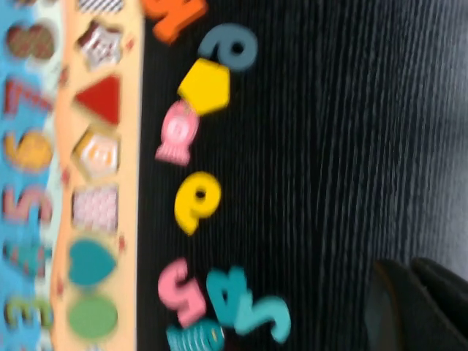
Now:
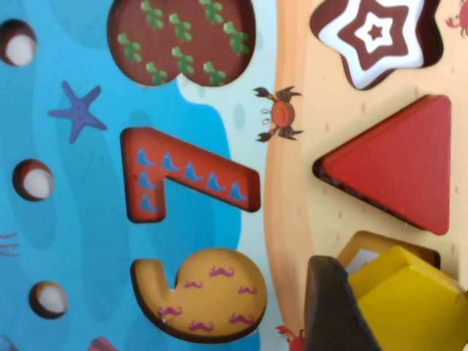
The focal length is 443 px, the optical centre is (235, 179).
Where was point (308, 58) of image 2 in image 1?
[72, 57]
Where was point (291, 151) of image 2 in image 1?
[65, 92]
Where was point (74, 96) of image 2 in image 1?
out of view
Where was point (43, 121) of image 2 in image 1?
out of view
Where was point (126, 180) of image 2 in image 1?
[2, 99]
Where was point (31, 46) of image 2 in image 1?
out of view
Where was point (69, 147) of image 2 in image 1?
out of view
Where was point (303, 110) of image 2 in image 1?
[70, 77]
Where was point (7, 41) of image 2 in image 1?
out of view
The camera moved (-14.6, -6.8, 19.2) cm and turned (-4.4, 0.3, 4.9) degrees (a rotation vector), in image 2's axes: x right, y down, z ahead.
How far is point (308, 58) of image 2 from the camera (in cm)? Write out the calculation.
Match in image 1: (72, 57)
Lens distortion: small
Without the rotation = (72, 57) rotated by (4.4, -0.3, -4.9) degrees = (54, 34)
Parallax in x = 54 − 308 = -254 px
Pixels from centre = 54 − 235 = -181 px
Depth = (focal length × move right − pixels from centre × move ahead) ÷ parallax = (443 × (-14.6) − (-181) × 19.2) ÷ (-254) = (-6467.8 − (-3475.2)) ÷ (-254) = -2992.6 ÷ (-254) = 11.8 cm
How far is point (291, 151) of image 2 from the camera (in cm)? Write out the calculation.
Match in image 1: (65, 92)
Lens distortion: small
Without the rotation = (65, 92) rotated by (4.4, -0.3, -4.9) degrees = (51, 71)
Parallax in x = 51 − 291 = -240 px
Pixels from centre = 51 − 235 = -184 px
Depth = (focal length × move right − pixels from centre × move ahead) ÷ parallax = (443 × (-14.6) − (-184) × 19.2) ÷ (-240) = (-6467.8 − (-3532.8)) ÷ (-240) = -2935 ÷ (-240) = 12.2 cm
